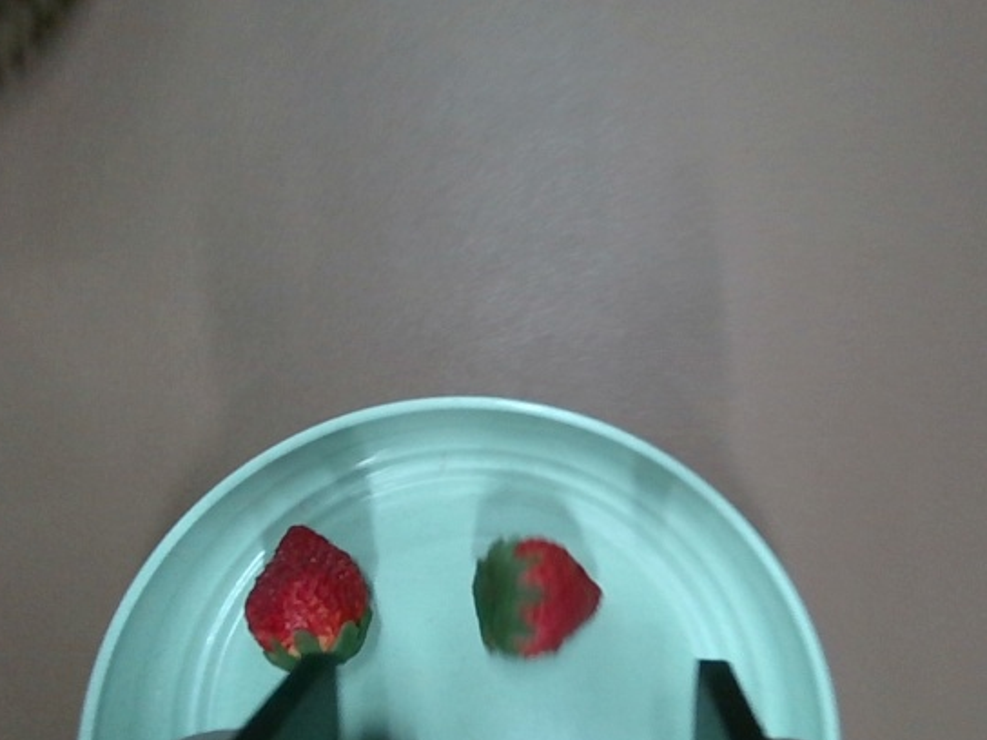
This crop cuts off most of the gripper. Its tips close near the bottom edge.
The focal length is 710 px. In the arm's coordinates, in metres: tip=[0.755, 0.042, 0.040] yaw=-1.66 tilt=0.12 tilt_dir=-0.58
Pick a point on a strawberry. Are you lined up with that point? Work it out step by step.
Strawberry: at (537, 595)
Where the gripper would land: (518, 656)
Offset right in the picture ≈ 0.006 m
Offset up in the picture ≈ 0.024 m
Picture right, in the arm's axes = (cos(yaw), sin(yaw)) = (cos(-1.66), sin(-1.66)) = (-0.089, -0.996)
Picture up, in the arm's axes = (-sin(yaw), cos(yaw)) = (0.996, -0.089)
Move = offset right × picture right + offset up × picture up = 0.006 × (-0.089, -0.996) + 0.024 × (0.996, -0.089) = (0.023, -0.008) m
Goal = tip + move = (0.755, 0.042) + (0.023, -0.008) = (0.778, 0.034) m
Length of the move = √(0.023² + (-0.008)²) = 0.024 m
Lined up (within 0.02 m)? 0.024 ≥ 0.02, so no
